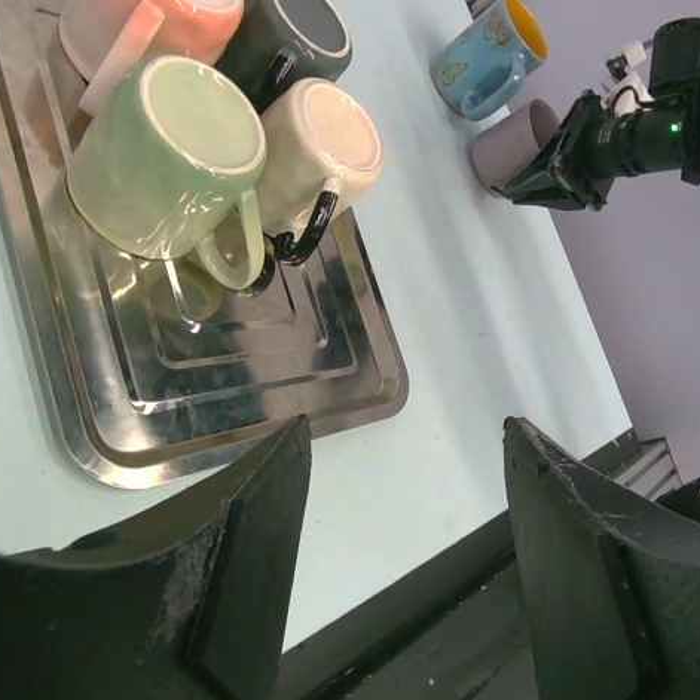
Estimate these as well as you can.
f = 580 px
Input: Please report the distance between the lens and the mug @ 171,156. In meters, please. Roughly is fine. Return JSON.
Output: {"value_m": 0.29}
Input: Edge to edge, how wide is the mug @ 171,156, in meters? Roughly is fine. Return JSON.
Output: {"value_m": 0.09}
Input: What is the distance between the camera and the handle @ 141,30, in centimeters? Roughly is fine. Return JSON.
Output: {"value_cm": 32}
